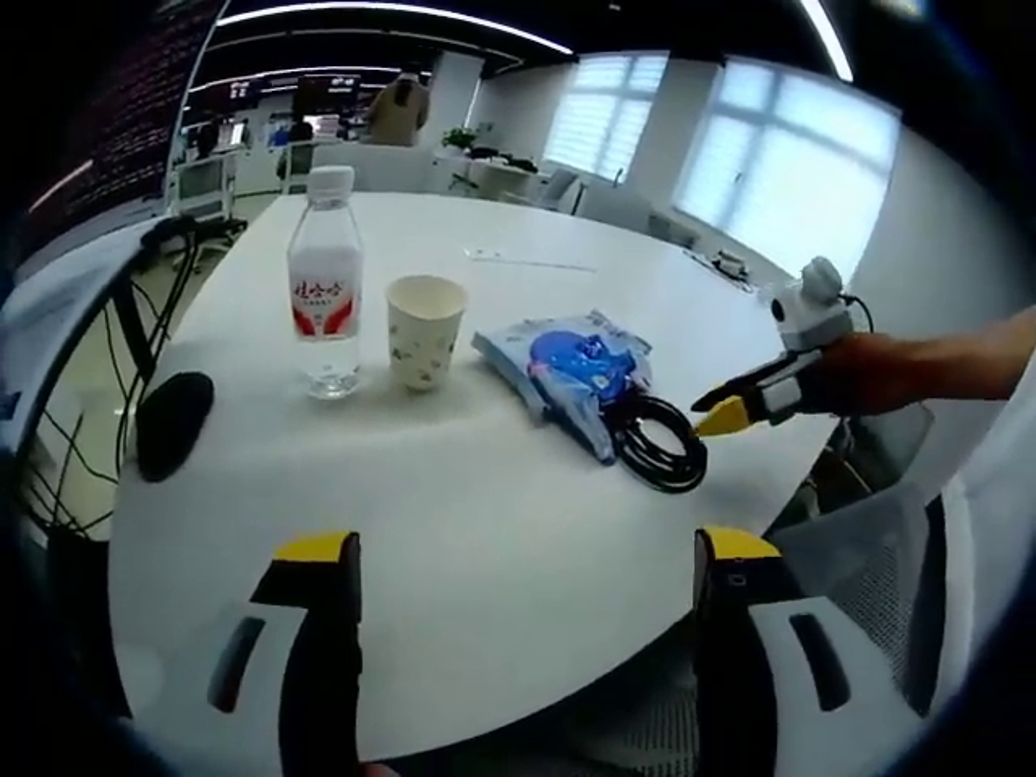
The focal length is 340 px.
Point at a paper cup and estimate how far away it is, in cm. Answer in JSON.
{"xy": [426, 303], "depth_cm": 24.1}
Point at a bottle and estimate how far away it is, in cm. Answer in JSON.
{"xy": [326, 254], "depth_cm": 17.2}
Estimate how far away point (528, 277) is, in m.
0.551
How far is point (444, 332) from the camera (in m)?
0.243
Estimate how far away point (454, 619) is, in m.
0.151
